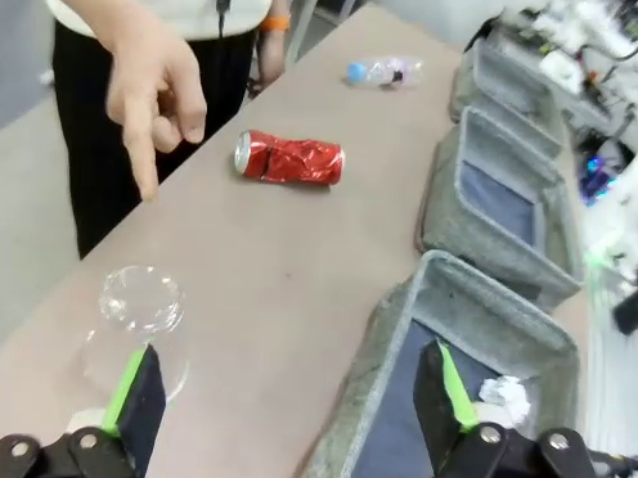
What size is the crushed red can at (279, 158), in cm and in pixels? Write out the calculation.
Real size: about 12.8 cm
Edges: (236, 151), (342, 169)
Size in pixels = sqrt((342 - 236)^2 + (169 - 151)^2) = 108 px
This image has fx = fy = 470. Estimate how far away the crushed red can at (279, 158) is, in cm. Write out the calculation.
Distance = focal length * real size / size in pixels = 470 * 12.8 / 108 = 55.7 cm
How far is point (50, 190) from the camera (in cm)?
158.0
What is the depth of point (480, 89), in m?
0.725
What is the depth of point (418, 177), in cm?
64.5
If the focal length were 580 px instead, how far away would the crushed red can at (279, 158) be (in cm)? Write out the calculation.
Distance = focal length * real size / size in pixels = 580 * 12.8 / 108 = 68.7 cm
